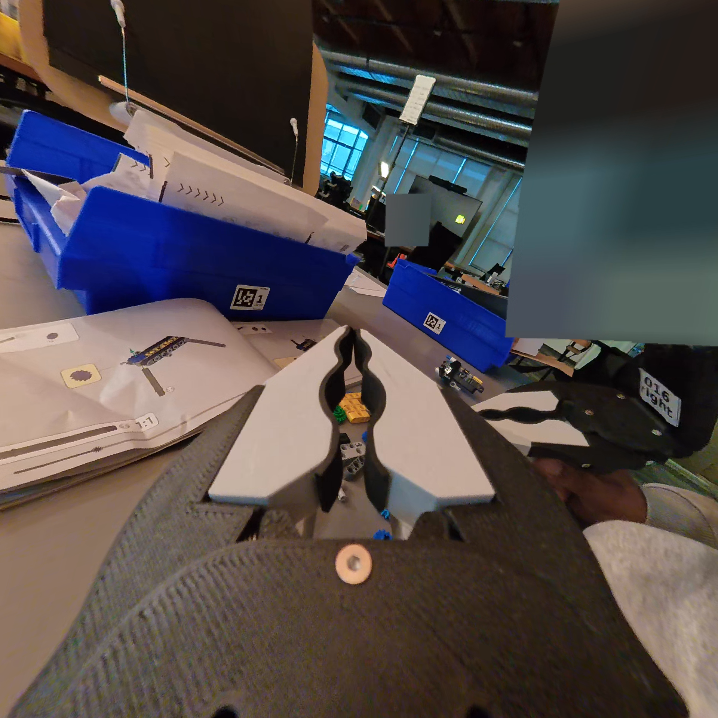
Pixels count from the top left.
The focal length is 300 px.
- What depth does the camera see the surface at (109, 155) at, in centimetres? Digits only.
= 32.8
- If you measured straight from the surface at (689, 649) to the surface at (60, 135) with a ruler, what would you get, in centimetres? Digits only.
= 59.8
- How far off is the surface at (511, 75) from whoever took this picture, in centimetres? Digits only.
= 407.9
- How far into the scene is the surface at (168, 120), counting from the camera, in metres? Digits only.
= 0.329
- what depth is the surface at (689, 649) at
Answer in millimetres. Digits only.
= 147
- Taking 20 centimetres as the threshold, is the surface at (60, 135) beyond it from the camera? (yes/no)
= yes
